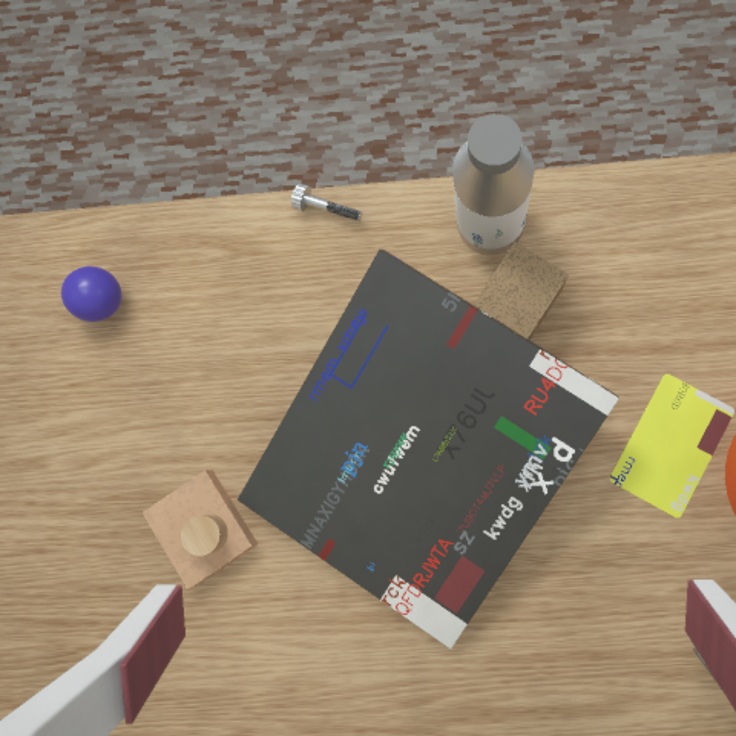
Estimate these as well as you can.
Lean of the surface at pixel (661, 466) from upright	90 deg
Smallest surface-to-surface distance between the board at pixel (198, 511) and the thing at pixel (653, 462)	250 mm
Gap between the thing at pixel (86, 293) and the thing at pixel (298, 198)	136 mm
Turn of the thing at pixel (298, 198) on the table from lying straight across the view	20 deg
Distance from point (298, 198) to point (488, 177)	171 mm
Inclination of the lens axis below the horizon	78 deg
